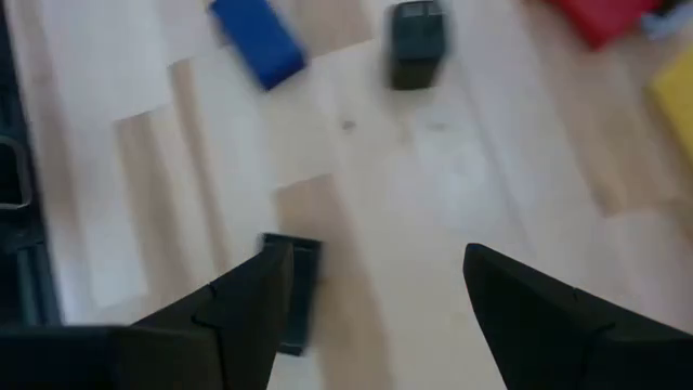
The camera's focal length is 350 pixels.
Suppose the blue flat block seen at (258, 40) is pushed on its right side, camera view. Does it slide toward the black cube seen at (417, 40)?
no
Relative to the blue flat block seen at (258, 40), is a leftward gripper move in the camera view a move away from or toward it?
toward
